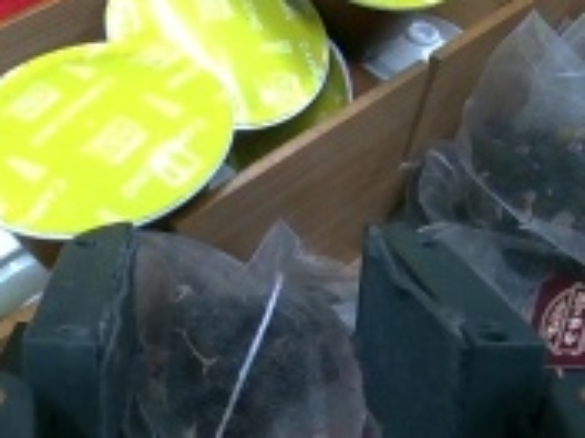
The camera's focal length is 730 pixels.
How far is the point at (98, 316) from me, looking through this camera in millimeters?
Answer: 70
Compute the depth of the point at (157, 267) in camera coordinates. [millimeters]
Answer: 121
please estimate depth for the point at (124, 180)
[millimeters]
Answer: 121
